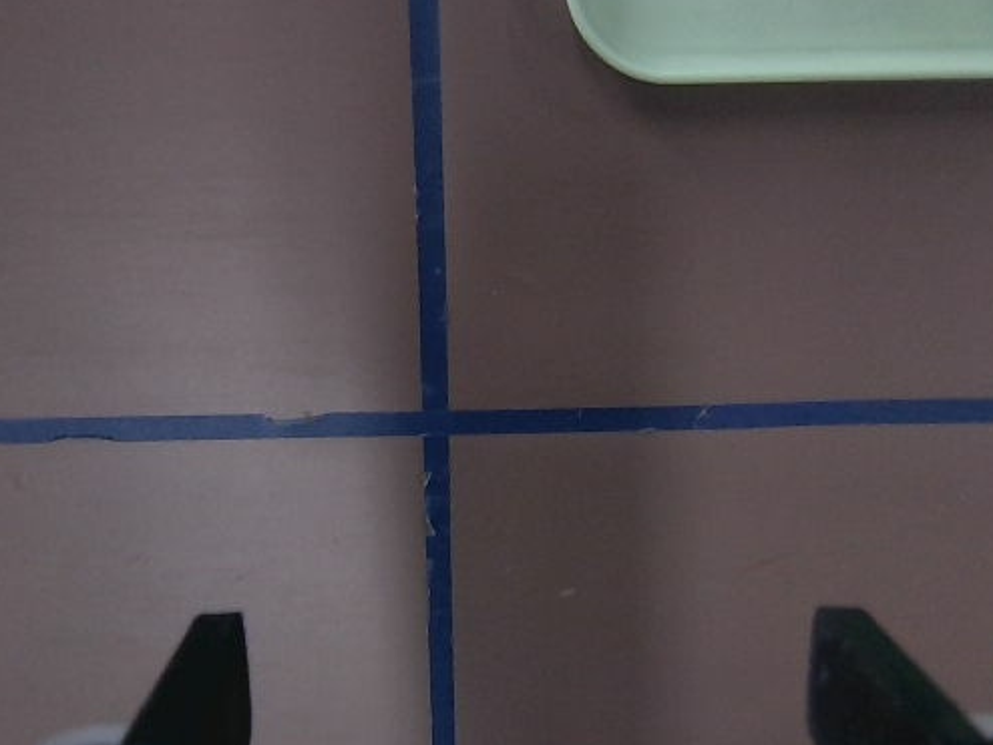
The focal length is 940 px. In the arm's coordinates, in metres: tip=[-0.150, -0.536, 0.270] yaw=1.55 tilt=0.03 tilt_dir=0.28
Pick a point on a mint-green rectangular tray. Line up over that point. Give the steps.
Mint-green rectangular tray: pixel (680, 5)
Spot straight below the gripper: (499, 403)
Offset right in the image ≈ 0.052 m
Offset up in the image ≈ 0.122 m
Image right, in the arm's axes = (cos(yaw), sin(yaw)) = (cos(1.55), sin(1.55)) = (0.021, 1.000)
Image up, in the arm's axes = (-sin(yaw), cos(yaw)) = (-1.000, 0.021)
Move = offset right × image right + offset up × image up = 0.052 × (0.021, 1.000) + 0.122 × (-1.000, 0.021) = (-0.121, 0.055) m
Target = tip + move = (-0.150, -0.536) + (-0.121, 0.055) = (-0.271, -0.481) m
Distance to move = √((-0.121)² + 0.055²) = 0.133 m
Lined up before the move (within 0.02 m)? 0.133 ≥ 0.02, so no
